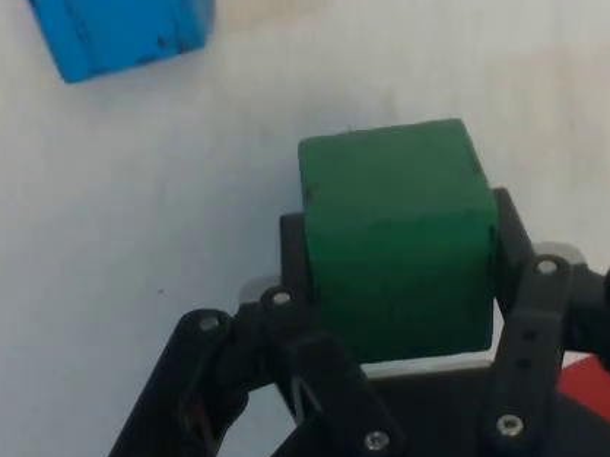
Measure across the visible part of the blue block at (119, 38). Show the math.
Physical span ~ 5.0 cm
Edges: (47, 38), (206, 38)
Span in pixels = 206 - 47 = 159 px
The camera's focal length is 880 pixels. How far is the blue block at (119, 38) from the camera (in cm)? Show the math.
Distance = focal length * physical span / span in pixels = 880 * 5.0 / 159 = 27.7 cm
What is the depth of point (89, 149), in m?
0.357
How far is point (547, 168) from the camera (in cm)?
35.6
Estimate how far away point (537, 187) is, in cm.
36.2
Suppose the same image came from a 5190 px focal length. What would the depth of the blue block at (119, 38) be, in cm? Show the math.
Distance = focal length * physical span / span in pixels = 5190 * 5.0 / 159 = 163.2 cm
